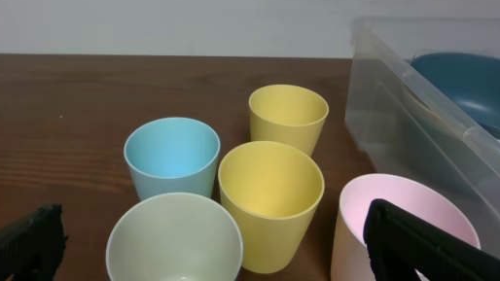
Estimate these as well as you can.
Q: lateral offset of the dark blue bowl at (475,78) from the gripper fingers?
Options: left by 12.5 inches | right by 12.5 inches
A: right by 12.5 inches
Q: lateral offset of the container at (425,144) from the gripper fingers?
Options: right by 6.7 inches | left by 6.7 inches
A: right by 6.7 inches
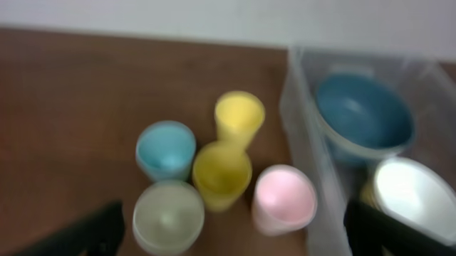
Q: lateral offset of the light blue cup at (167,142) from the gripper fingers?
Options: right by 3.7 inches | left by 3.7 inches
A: left by 3.7 inches
